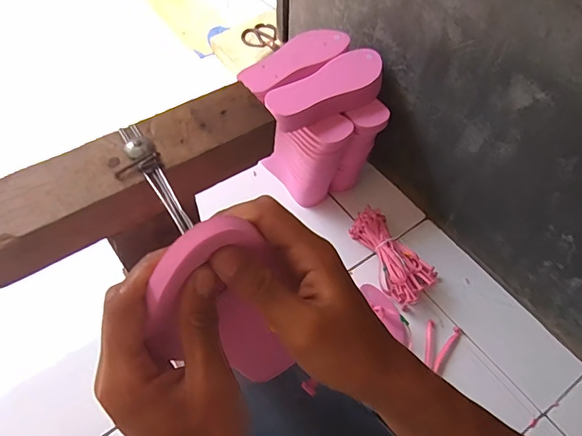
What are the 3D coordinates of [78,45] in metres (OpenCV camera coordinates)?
(-0.800, -0.651, 1.590)

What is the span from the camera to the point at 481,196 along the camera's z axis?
0.783m

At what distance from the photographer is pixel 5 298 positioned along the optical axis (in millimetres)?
878

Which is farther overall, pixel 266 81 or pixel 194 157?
pixel 266 81

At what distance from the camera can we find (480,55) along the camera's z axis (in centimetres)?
66.2

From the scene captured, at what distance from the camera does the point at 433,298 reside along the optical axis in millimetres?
842

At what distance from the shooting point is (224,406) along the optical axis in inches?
8.52

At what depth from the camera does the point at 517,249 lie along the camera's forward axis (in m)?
0.772

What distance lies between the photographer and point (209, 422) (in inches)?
8.22

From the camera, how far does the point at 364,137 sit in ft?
2.632

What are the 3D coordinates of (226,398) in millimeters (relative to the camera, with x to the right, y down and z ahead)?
(-33, 92, 218)

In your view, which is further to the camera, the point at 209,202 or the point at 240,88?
the point at 209,202

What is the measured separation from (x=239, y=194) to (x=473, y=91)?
1.760 ft

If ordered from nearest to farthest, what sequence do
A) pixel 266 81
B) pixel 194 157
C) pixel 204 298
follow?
pixel 204 298 → pixel 194 157 → pixel 266 81

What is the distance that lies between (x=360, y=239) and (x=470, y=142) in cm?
27.7

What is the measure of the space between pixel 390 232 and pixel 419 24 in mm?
396

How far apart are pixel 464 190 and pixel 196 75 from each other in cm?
86.6

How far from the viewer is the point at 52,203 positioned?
0.270 meters

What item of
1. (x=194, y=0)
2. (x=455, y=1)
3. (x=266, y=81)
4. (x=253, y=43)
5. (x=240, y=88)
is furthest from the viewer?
(x=194, y=0)

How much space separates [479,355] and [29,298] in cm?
91.6

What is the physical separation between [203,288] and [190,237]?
31 millimetres

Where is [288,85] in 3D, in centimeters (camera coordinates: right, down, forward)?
(-0.5, -24.4, 78.3)
